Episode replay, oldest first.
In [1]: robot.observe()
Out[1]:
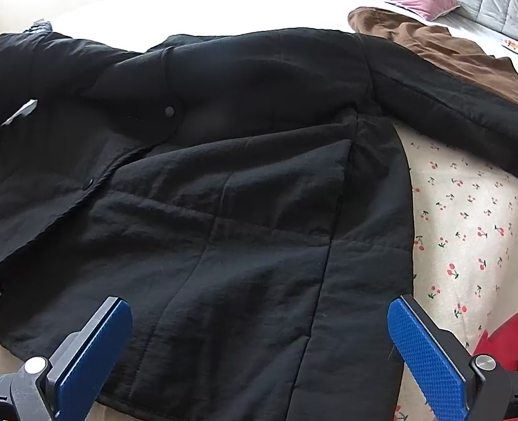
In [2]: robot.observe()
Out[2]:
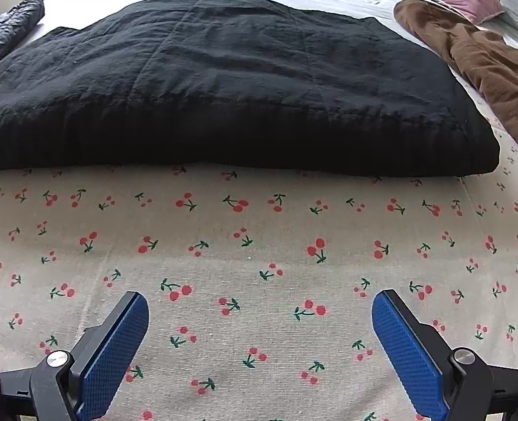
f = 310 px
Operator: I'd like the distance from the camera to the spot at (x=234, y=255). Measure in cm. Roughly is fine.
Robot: Approximately 19 cm.
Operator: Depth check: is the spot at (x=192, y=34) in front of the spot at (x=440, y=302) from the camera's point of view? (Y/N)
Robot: N.
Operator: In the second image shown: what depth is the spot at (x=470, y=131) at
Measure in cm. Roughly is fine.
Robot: Approximately 21 cm.
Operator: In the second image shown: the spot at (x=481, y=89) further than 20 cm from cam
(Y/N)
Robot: Y.
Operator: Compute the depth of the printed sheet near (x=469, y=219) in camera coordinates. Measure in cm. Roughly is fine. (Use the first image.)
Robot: Approximately 29 cm.
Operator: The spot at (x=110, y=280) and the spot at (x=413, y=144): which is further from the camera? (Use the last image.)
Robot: The spot at (x=413, y=144).
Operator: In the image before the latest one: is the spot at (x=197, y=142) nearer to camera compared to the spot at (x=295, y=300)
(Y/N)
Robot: N.
